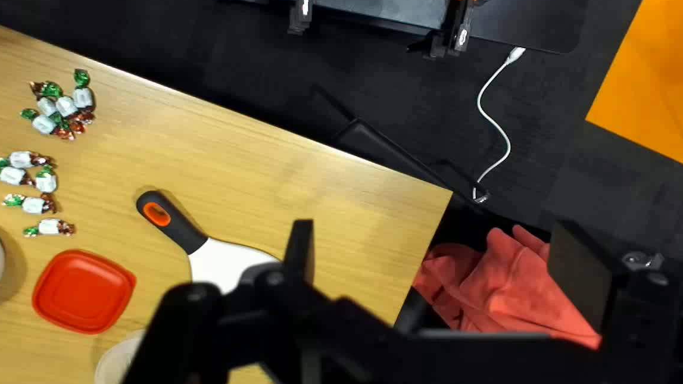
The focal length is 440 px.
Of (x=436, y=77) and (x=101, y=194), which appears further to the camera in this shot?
(x=436, y=77)

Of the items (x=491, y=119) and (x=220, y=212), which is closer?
(x=220, y=212)

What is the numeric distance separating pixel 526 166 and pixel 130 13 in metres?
1.37

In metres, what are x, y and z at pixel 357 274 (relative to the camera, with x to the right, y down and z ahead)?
(0.025, 0.130, 0.687)

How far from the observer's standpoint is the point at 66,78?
54.1 cm

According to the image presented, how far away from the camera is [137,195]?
0.59m

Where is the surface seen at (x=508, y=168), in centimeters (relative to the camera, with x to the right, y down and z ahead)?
(60.8, -8.4, 157.8)

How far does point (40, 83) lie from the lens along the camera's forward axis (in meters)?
0.53

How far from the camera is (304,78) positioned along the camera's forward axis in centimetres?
132.4

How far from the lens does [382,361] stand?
80mm

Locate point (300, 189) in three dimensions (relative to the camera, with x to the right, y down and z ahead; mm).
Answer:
(-59, -3, 634)

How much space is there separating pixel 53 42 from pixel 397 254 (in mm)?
1124

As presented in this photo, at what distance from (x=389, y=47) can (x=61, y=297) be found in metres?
1.10

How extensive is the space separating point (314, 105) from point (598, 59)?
101.7cm

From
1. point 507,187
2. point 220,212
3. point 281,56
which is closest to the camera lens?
point 220,212

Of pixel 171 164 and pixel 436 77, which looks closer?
pixel 171 164

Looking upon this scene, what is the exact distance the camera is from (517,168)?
1.58 m

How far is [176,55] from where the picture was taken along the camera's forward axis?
1246 mm

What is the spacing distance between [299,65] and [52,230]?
2.918 ft

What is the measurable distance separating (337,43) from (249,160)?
0.82m

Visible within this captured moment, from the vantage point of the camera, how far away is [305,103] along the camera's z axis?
1.34 m

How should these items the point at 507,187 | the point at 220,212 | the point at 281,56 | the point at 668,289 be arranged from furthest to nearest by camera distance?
the point at 507,187
the point at 281,56
the point at 220,212
the point at 668,289

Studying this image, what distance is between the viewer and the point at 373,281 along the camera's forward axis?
2.279ft
